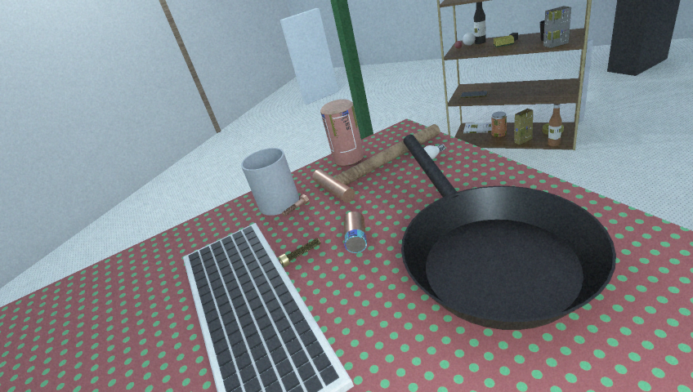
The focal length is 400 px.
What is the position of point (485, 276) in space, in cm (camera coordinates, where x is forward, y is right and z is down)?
(49.9, 17.5, 10.1)

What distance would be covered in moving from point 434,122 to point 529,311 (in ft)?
7.974

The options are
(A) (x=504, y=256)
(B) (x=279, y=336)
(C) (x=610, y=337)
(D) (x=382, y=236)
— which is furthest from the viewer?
(D) (x=382, y=236)

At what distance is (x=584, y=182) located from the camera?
187.6cm

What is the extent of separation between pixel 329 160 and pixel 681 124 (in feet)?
7.225

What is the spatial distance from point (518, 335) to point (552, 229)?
17.5 centimetres

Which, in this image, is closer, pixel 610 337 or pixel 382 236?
pixel 610 337

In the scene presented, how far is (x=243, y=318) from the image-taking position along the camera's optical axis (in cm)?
51.2

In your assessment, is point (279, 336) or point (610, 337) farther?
point (279, 336)

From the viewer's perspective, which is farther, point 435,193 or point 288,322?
point 435,193

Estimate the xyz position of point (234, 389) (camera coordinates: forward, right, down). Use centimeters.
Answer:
(43.3, -12.1, 21.0)

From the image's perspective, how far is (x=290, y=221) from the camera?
2.291ft

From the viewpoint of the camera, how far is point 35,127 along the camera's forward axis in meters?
2.302

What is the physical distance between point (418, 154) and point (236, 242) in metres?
0.335

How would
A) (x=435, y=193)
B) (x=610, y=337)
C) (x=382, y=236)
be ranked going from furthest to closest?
(x=435, y=193) → (x=382, y=236) → (x=610, y=337)

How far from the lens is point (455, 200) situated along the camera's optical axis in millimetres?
585

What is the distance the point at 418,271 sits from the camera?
20.00 inches

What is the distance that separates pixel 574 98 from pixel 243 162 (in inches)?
74.75

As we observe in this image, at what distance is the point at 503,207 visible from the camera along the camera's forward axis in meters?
0.576

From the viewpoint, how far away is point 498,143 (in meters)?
2.316

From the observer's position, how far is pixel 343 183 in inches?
29.11

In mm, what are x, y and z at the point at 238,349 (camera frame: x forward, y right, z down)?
(472, -128, 183)

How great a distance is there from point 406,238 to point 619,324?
0.248m
